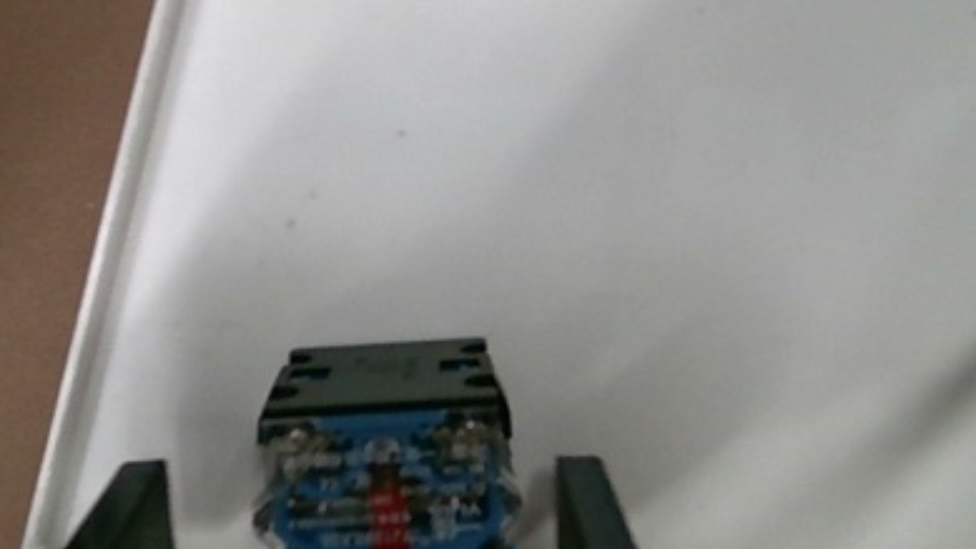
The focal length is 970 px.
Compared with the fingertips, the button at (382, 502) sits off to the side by 0.5 cm to the right.
